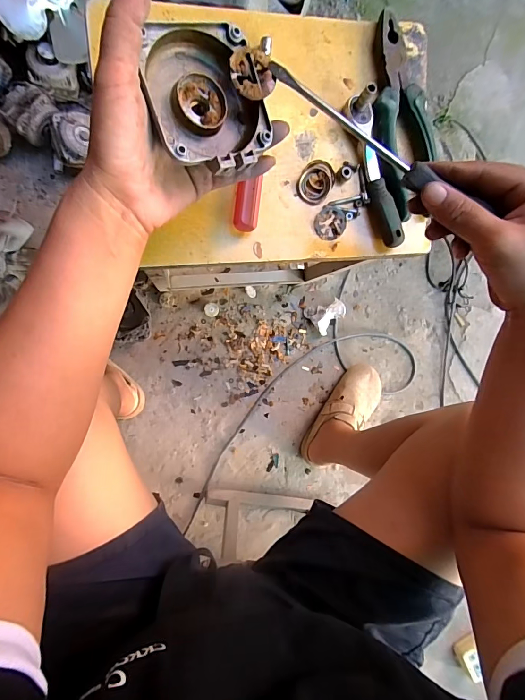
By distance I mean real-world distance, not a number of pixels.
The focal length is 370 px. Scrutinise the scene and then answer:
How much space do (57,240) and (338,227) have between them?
0.263m

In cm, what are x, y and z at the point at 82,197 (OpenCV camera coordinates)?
(-11.3, -9.6, 23.2)

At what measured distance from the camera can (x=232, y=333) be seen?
31.23 inches

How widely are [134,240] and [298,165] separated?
0.203 metres

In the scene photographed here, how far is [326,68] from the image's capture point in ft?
1.221

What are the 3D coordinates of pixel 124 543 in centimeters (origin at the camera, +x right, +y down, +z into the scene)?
(-13.3, 18.7, 35.9)

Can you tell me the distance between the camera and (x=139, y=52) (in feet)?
0.712

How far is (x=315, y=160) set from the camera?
1.223 ft

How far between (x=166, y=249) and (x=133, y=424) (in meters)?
0.517

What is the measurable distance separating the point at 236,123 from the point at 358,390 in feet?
2.024

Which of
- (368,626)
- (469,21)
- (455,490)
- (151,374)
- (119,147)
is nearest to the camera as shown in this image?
(119,147)

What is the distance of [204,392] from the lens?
2.577 ft

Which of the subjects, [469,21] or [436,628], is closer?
[436,628]

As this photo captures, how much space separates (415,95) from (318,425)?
1.921ft

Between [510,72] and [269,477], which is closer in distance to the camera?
[269,477]

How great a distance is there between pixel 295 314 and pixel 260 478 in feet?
1.217

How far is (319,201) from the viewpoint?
1.238 ft

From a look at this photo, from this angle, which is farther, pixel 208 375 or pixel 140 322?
pixel 208 375

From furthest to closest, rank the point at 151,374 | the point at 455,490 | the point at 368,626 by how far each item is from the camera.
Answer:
the point at 151,374, the point at 368,626, the point at 455,490

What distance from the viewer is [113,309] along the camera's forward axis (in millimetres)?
269

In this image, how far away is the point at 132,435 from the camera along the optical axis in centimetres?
76.5

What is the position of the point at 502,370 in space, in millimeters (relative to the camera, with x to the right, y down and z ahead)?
(191, 16, 296)

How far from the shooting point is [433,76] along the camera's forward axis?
0.906m
